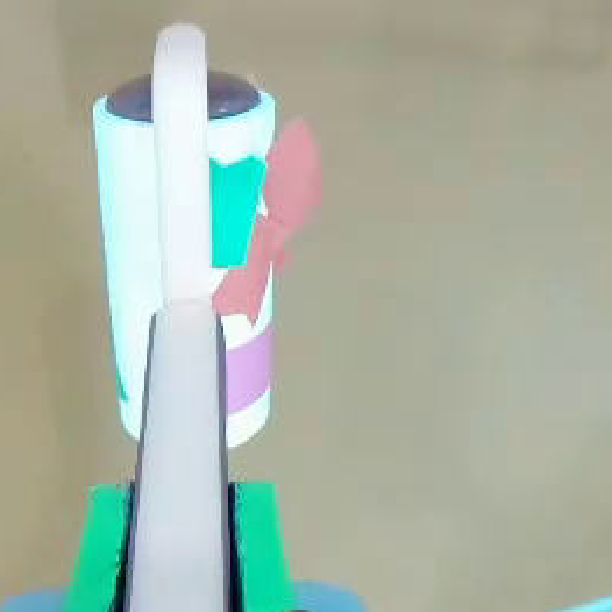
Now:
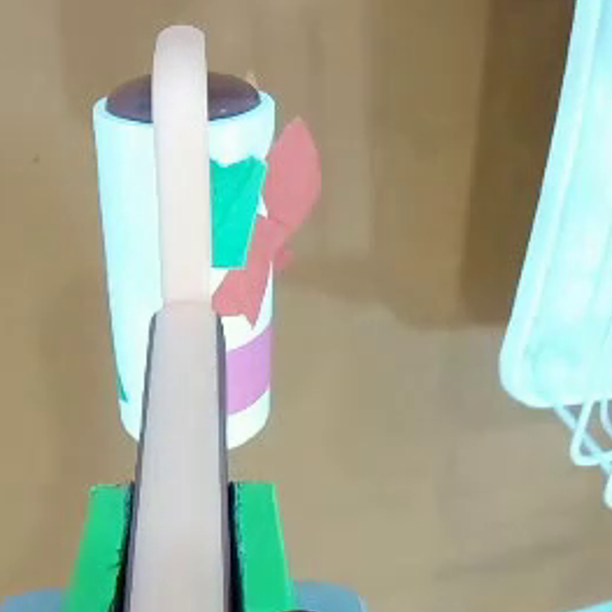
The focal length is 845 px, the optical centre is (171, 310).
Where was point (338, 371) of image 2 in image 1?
[334, 369]
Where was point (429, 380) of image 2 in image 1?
[425, 377]
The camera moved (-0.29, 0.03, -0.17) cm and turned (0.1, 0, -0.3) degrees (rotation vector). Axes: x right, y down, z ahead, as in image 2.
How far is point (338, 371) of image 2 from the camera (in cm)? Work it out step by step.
Match in image 1: (334, 369)
Lens distortion: small
With the camera's turn undone = (334, 369) rotated by (-0.1, 0, 0.3) degrees = (334, 371)
Parallax in x = 334 - 338 = -4 px, too small to triangulate
Depth by eye: about 46.2 cm
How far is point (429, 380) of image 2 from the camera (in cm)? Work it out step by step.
Match in image 1: (425, 377)
Lens distortion: too large to triangulate
Depth by eye: about 47.9 cm
